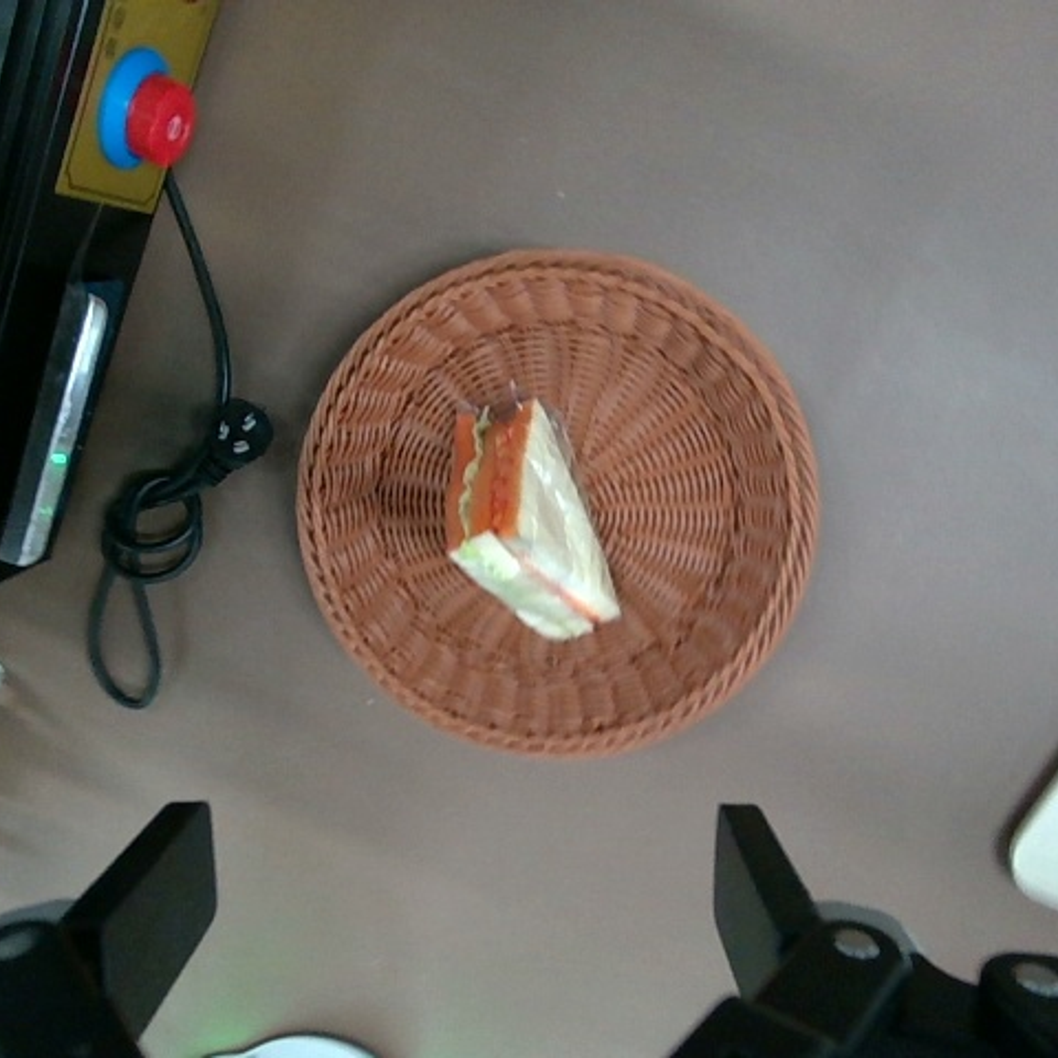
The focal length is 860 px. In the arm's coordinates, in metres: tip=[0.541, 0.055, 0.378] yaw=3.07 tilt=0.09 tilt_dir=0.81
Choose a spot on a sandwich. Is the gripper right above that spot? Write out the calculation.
Sandwich: pixel (525, 527)
Spot straight below the gripper: (538, 521)
Gap right in the image ≈ -0.005 m
Gap up in the image ≈ -0.001 m
Image right, in the arm's axes = (cos(yaw), sin(yaw)) = (cos(3.07), sin(3.07)) = (-0.997, 0.072)
Image up, in the arm's axes = (-sin(yaw), cos(yaw)) = (-0.072, -0.997)
Move = gap right · image right + gap up · image up = -0.005 · (-0.997, 0.072) + (-0.001) · (-0.072, -0.997) = (0.005, 0.001) m
Target = tip + move = (0.541, 0.055) + (0.005, 0.001) = (0.546, 0.056) m
Length of the move = √(0.005² + 0.001²) = 0.005 m
Lined up (within 0.02 m)? 0.005 < 0.02, so yes
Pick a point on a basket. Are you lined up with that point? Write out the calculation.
Basket: pixel (684, 441)
Spot straight below the gripper: (538, 521)
Gap right in the image ≈ 0.082 m
Gap up in the image ≈ 0.027 m
Image right, in the arm's axes = (cos(yaw), sin(yaw)) = (cos(3.07), sin(3.07)) = (-0.997, 0.072)
Image up, in the arm's axes = (-sin(yaw), cos(yaw)) = (-0.072, -0.997)
Move = gap right · image right + gap up · image up = 0.082 · (-0.997, 0.072) + 0.027 · (-0.072, -0.997) = (-0.084, -0.021) m
Target = tip + move = (0.541, 0.055) + (-0.084, -0.021) = (0.457, 0.034) m
Length of the move = √((-0.084)² + (-0.021)²) = 0.087 m
Lined up (within 0.02 m)? 0.087 ≥ 0.02, so no
